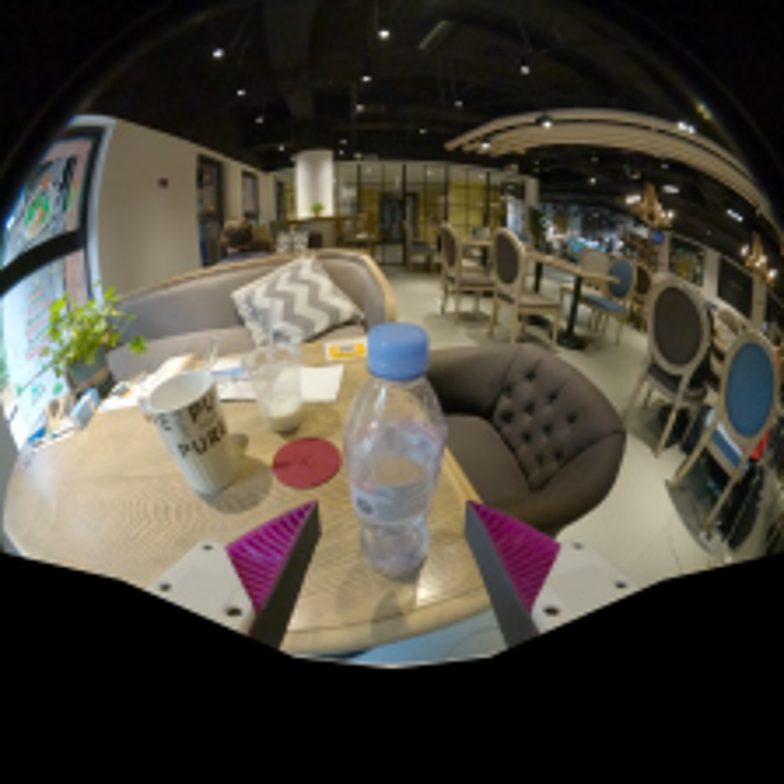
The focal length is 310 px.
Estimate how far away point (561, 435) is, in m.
0.614
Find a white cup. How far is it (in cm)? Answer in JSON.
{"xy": [187, 411], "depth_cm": 25.4}
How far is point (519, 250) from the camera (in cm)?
189.2
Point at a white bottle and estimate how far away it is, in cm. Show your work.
Position in the image: (397, 428)
Opposite edges: (346, 440), (439, 457)
Size in pixels = √((439 − 346)² + (457 − 440)²) = 95 px
True size ≈ 5.5 cm
Depth = focal length × true size ÷ size in pixels = 310 × 5.5 ÷ 95 = 17.9 cm
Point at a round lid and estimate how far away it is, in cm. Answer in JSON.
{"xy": [397, 351], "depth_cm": 15.4}
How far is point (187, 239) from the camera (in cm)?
244.8
